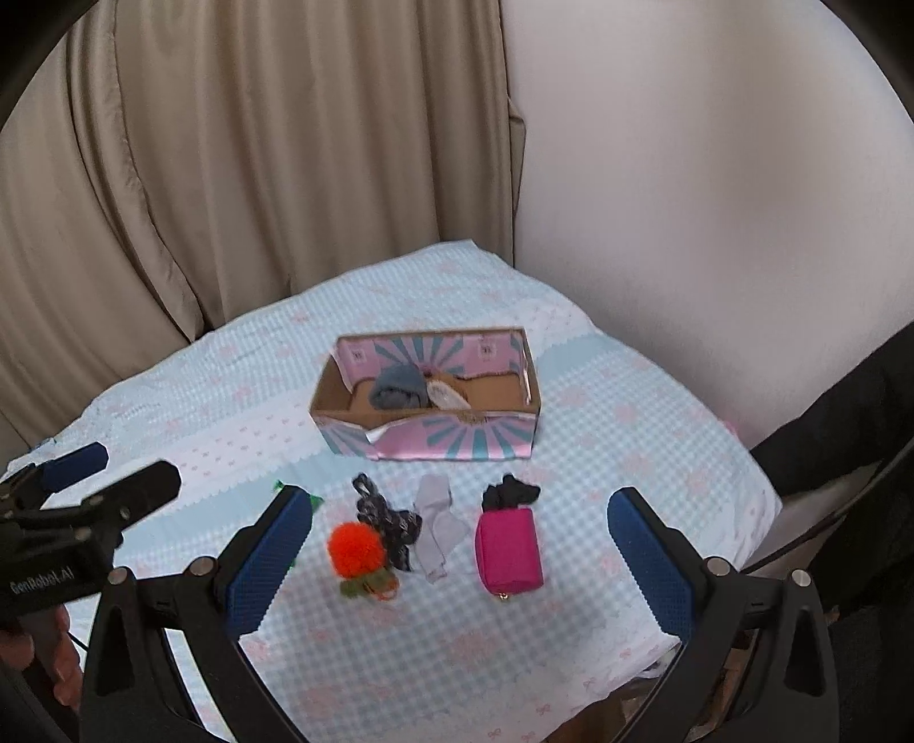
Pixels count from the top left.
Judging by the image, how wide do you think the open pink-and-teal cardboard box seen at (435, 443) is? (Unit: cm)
20 cm
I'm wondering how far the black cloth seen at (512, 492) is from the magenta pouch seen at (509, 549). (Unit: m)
0.08 m
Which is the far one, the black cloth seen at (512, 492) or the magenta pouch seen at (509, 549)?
the black cloth
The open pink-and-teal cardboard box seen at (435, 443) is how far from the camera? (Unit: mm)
485 mm
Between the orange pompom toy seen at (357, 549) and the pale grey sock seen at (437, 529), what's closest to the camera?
the orange pompom toy
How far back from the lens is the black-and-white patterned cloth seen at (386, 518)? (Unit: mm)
401 mm
